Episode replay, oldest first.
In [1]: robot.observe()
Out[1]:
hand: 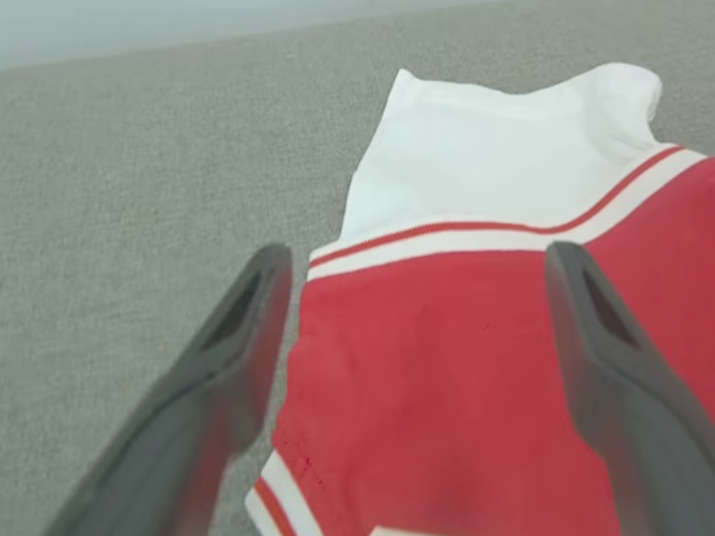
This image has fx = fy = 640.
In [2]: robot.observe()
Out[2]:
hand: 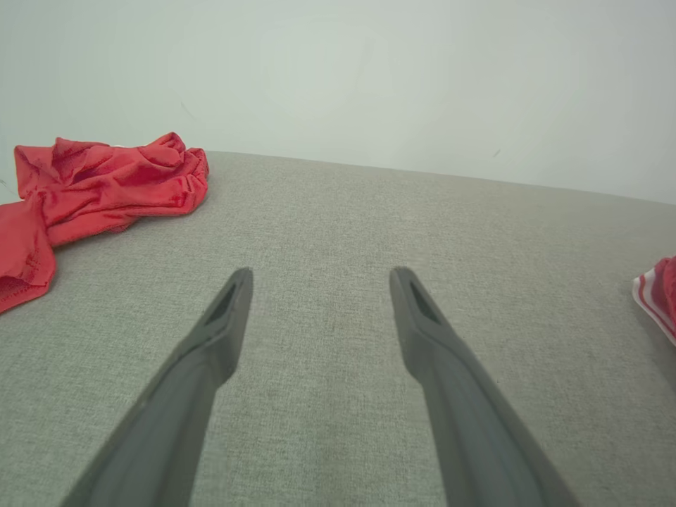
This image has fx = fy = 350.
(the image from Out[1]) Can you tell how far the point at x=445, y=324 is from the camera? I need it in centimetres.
Around 21.2cm.
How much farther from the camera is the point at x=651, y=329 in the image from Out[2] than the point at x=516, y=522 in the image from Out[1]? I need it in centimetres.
8.8cm.
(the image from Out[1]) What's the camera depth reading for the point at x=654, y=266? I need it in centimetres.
Around 21.9cm.
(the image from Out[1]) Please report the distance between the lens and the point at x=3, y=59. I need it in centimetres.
Around 49.9cm.
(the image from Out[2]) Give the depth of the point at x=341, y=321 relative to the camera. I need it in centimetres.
Around 23.8cm.
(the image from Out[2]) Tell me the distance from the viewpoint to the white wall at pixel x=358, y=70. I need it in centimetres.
Around 59.8cm.
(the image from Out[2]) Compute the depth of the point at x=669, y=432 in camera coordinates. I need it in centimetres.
Around 20.2cm.
